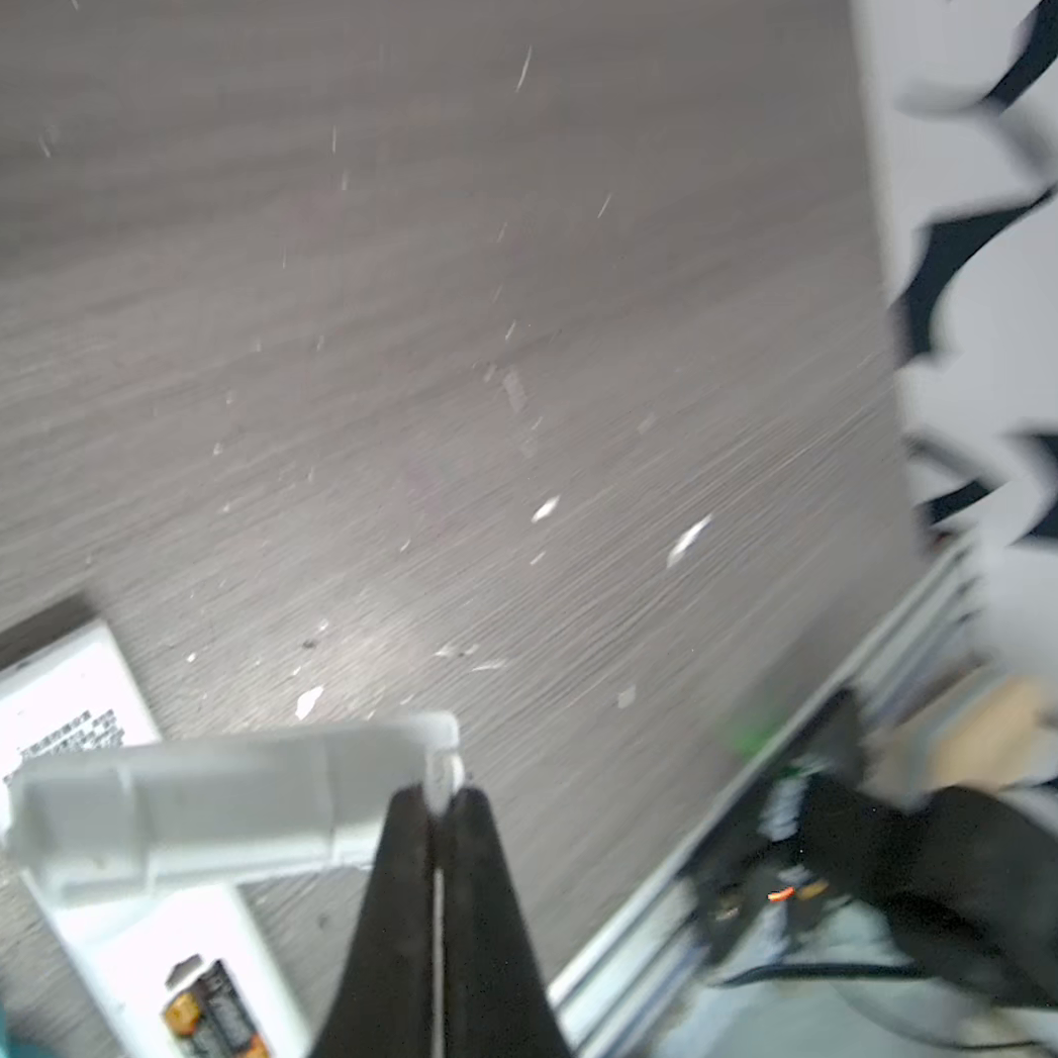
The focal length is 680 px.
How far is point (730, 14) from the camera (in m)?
0.398
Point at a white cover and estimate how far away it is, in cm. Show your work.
Pixel: (224, 802)
Opposite edges: (4, 841), (466, 778)
Span in pixels = √((466 - 4)² + (841 - 778)²) = 466 px
Actual span ≈ 6.3 cm
Depth = focal length × actual span / span in pixels = 680 × 6.3 / 466 = 9.2 cm
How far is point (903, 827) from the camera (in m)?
0.382
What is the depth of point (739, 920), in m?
0.405
